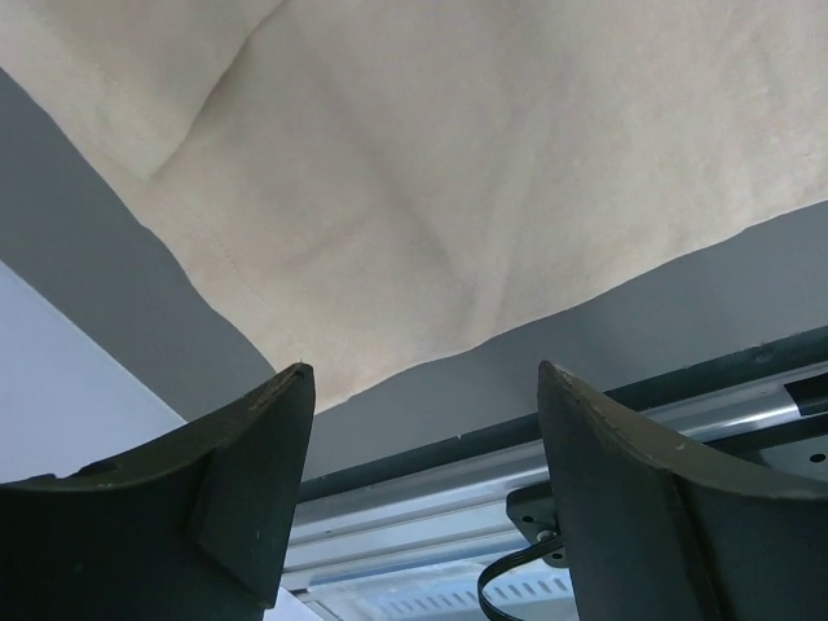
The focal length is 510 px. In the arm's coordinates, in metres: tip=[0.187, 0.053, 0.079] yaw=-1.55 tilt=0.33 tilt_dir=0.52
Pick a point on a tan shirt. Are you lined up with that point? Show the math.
Tan shirt: pixel (453, 194)
Spot straight below the gripper: (452, 269)
Offset right in the picture ≈ 0.000 m
Offset up in the picture ≈ 0.032 m
Picture right, in the arm's axes = (cos(yaw), sin(yaw)) = (cos(-1.55), sin(-1.55)) = (0.021, -1.000)
Picture up, in the arm's axes = (-sin(yaw), cos(yaw)) = (1.000, 0.021)
Move = offset right × picture right + offset up × picture up = 0.000 × (0.021, -1.000) + 0.032 × (1.000, 0.021) = (0.032, 0.001) m
Target = tip + move = (0.187, 0.053) + (0.032, 0.001) = (0.219, 0.054) m
Distance to move = √(0.032² + 0.001²) = 0.032 m
Lined up (within 0.02 m)? 0.032 ≥ 0.02, so no
